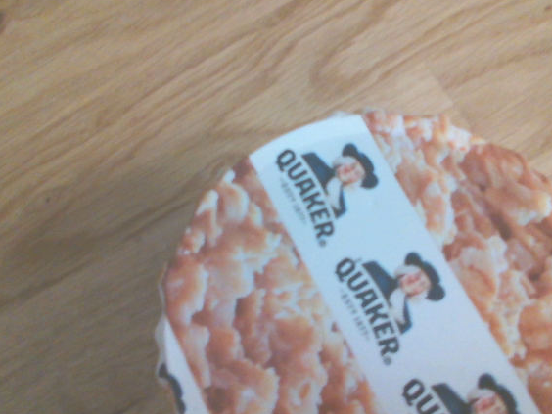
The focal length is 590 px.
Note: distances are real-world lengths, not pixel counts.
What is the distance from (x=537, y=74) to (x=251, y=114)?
116 millimetres

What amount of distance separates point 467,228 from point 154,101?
5.91 inches

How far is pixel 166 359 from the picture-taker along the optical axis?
0.439 ft

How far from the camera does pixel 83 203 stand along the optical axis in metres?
0.232

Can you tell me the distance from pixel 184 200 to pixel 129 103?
48mm

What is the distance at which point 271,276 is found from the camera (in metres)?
0.137

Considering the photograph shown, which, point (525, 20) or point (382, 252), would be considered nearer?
point (382, 252)

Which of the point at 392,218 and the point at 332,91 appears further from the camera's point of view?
the point at 332,91

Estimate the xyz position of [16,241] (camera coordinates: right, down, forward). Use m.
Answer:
(-0.098, 0.013, 0.228)

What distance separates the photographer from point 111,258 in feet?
0.739

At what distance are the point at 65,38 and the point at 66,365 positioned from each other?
5.28 inches

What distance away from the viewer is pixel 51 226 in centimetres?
23.0

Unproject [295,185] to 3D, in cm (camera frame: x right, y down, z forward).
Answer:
(0.5, -0.5, 14.2)

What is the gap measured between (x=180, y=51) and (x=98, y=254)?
0.091 metres

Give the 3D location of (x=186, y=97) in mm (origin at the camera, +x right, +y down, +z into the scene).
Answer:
(-37, -45, 244)

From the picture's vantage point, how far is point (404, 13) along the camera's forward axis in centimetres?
24.9

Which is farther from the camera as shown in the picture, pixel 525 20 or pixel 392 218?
pixel 525 20

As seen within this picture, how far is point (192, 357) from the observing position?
0.134 metres

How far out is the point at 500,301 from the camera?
0.132 metres

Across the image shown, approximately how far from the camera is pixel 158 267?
0.223m

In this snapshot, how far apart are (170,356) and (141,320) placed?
0.088m
